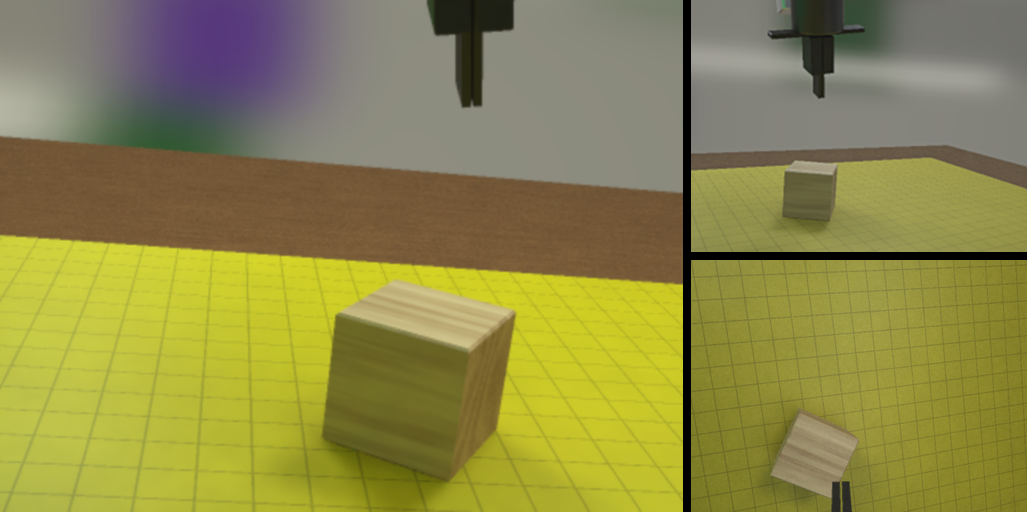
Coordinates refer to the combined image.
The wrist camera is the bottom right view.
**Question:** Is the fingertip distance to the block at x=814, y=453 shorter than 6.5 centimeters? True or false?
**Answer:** False

